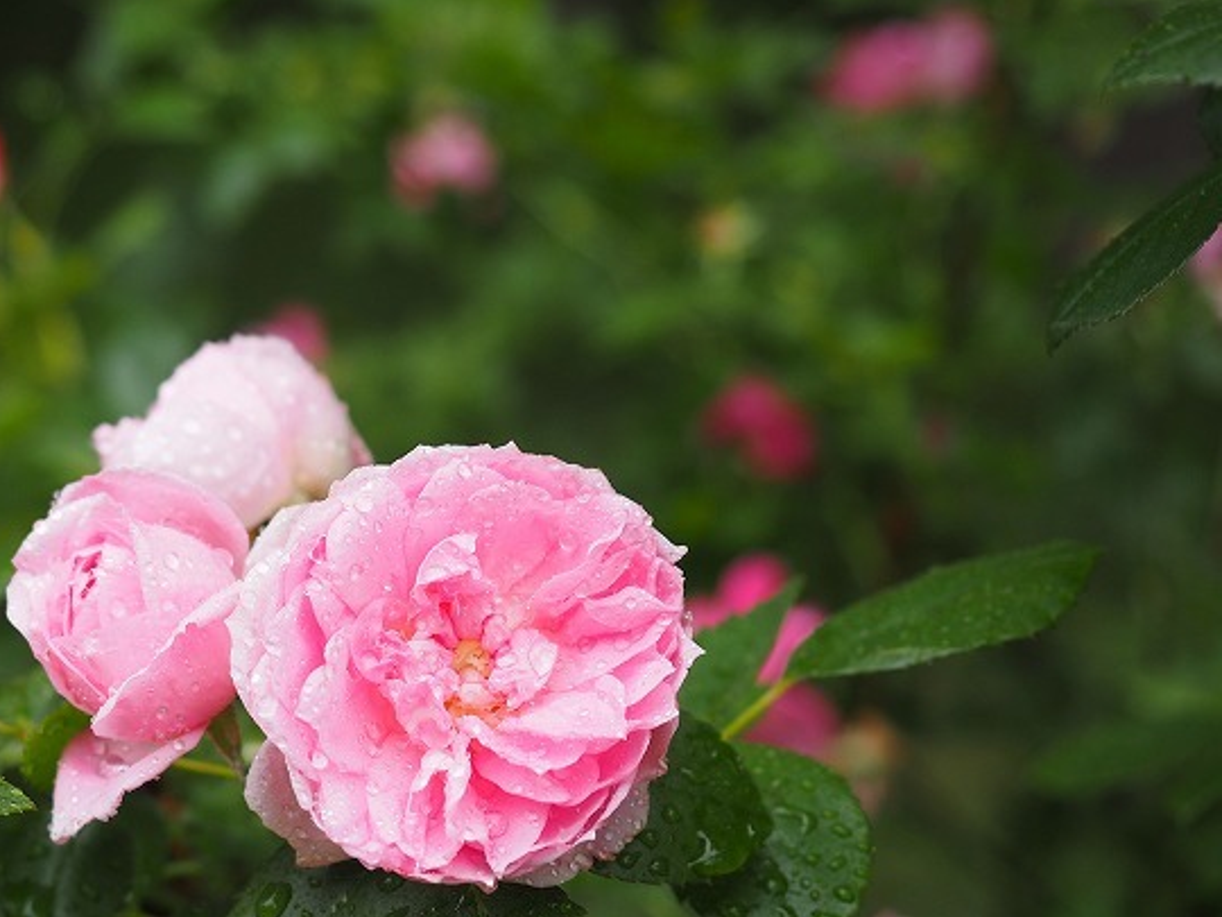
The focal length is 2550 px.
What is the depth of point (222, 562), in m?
0.39
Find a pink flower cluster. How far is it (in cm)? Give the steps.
Location: (356, 628)
Edges: (37, 526), (668, 730)
Apparent size = √((668 - 37)² + (730 - 526)²) = 663 px
Physical size ≈ 9.8 cm
Depth = focal length × physical size / apparent size = 2550 × 9.8 / 663 = 37.7 cm
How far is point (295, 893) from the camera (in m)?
0.38
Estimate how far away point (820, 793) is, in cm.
40.4
